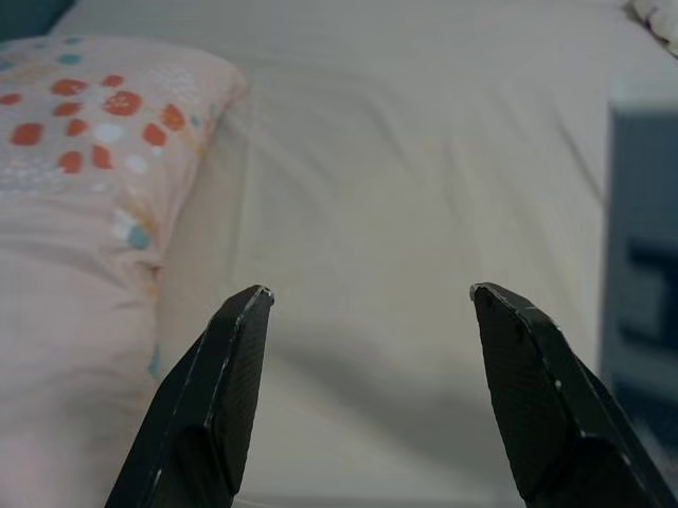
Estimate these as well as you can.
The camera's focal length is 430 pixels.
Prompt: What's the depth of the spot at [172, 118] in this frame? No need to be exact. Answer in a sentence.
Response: The spot at [172, 118] appears at a camera distance of 48 cm.

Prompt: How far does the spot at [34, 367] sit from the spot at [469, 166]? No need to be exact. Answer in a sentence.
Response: The spot at [469, 166] and the spot at [34, 367] are 48 cm apart.

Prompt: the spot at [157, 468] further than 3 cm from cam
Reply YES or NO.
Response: YES

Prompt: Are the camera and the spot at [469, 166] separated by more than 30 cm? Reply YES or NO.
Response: YES

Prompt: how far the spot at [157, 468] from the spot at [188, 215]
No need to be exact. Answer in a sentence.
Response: Between the spot at [157, 468] and the spot at [188, 215], the distance is 47 cm.

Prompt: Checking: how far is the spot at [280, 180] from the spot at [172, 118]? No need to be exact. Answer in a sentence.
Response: As the crow flies, the spot at [280, 180] to the spot at [172, 118] is 14 cm.

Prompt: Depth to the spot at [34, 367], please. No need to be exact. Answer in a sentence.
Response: The spot at [34, 367] lies at roughly 30 cm from the camera.

